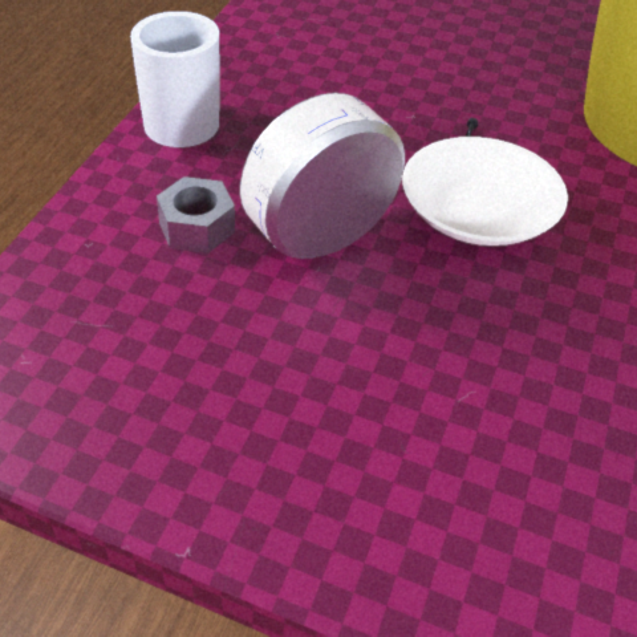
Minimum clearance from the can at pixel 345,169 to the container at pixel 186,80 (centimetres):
9.2
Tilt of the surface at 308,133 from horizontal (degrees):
22
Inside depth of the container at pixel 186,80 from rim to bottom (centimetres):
5.9
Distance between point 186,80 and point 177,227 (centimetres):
9.9
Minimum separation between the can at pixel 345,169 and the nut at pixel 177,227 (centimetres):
1.1
